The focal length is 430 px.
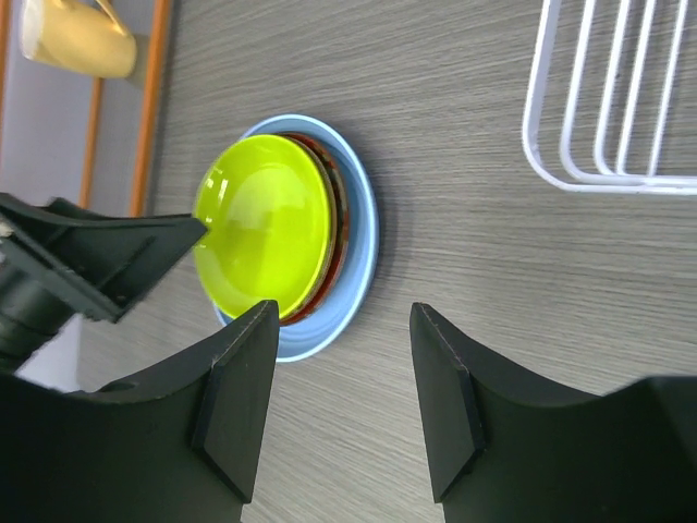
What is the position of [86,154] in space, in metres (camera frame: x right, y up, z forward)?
(-0.386, 0.156, 0.619)

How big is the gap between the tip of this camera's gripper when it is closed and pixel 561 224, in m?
0.151

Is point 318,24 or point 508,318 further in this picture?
point 318,24

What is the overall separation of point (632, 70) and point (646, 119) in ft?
0.088

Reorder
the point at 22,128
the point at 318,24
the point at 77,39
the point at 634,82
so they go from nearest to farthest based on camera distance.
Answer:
the point at 634,82 → the point at 318,24 → the point at 77,39 → the point at 22,128

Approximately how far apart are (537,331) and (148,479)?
22.5 cm

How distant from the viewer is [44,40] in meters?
0.456

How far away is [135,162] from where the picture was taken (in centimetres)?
53.6

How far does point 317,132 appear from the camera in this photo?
1.041ft

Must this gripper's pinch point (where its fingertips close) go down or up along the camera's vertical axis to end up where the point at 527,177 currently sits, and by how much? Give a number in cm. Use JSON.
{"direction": "up", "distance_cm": 6.6}

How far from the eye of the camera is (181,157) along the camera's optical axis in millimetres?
486

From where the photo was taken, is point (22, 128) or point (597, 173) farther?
point (22, 128)

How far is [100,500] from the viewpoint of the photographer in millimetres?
51

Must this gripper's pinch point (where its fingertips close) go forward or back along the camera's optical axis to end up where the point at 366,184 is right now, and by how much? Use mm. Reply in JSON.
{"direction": "forward", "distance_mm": 134}

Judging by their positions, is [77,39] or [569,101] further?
[77,39]

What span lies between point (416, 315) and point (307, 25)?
31.9cm

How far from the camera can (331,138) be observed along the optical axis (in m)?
0.307

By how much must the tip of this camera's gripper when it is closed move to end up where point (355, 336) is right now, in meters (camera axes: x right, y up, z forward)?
(0.007, -0.039, 0.172)

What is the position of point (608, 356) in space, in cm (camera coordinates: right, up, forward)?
(13.3, -4.9, 21.8)

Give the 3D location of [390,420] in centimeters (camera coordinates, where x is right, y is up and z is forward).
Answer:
(2.8, -11.2, 30.0)

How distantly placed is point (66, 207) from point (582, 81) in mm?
368

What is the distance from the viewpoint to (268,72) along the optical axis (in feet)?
1.289

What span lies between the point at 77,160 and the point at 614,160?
682mm

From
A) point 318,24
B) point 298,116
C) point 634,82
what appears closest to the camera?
point 634,82

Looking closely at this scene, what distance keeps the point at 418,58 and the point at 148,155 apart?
0.360 metres

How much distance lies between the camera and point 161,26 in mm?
485

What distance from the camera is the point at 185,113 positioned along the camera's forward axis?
48.3cm
